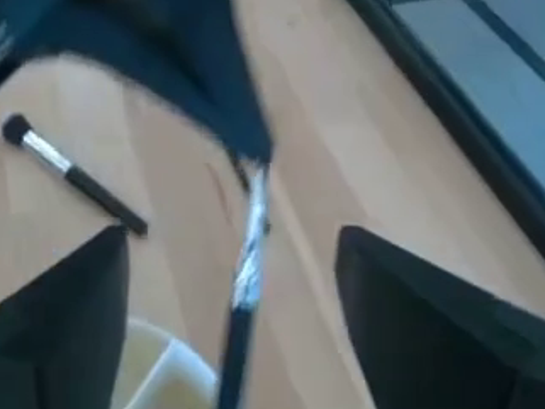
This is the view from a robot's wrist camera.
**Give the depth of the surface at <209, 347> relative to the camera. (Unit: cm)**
34.9 cm

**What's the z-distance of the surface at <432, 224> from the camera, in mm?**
440 mm

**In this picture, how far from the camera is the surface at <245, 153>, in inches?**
7.6 in

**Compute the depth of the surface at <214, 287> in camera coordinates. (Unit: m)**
0.372 m

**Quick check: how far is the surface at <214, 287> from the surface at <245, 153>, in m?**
0.196 m

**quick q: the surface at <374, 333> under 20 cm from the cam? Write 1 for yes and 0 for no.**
1

